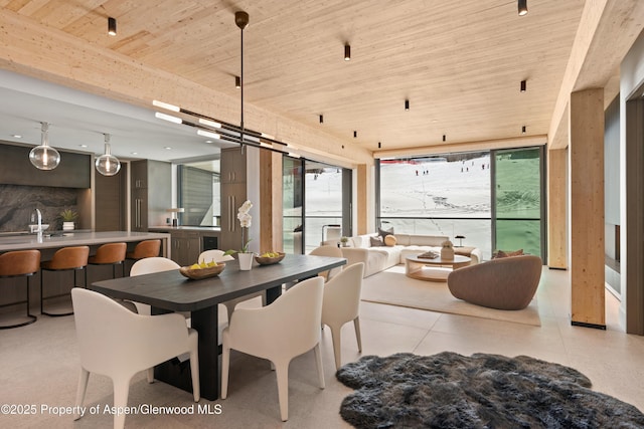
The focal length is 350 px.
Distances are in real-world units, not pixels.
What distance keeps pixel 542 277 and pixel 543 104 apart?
3.11 metres

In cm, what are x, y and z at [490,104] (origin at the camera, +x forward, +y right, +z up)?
(536, 257, 167)

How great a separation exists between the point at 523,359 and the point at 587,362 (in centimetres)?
52

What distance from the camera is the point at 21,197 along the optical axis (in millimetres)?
7000

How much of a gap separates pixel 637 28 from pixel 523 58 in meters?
1.30

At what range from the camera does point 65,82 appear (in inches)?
126

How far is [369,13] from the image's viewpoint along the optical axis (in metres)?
2.85

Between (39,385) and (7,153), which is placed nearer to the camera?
(39,385)

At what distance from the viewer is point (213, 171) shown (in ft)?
27.5

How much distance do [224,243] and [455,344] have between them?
4.37 m

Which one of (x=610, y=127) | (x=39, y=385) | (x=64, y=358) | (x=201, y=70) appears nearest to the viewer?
(x=39, y=385)

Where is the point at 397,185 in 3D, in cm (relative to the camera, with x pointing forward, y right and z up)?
(945, 204, 78)

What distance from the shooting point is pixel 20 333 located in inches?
141

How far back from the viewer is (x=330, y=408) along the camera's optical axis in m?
2.19

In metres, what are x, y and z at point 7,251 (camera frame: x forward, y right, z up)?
(3.88, -3.47, -0.41)

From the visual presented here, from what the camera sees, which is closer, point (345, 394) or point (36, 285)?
point (345, 394)

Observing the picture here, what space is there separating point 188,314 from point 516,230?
7.34 metres

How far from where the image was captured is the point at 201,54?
3.58m

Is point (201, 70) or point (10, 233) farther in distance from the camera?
point (10, 233)

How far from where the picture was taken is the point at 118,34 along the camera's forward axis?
10.4ft

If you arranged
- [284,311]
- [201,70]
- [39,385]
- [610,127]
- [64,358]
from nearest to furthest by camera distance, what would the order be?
[284,311]
[39,385]
[64,358]
[201,70]
[610,127]

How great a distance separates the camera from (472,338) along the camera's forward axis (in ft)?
11.1

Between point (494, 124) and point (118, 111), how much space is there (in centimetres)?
611
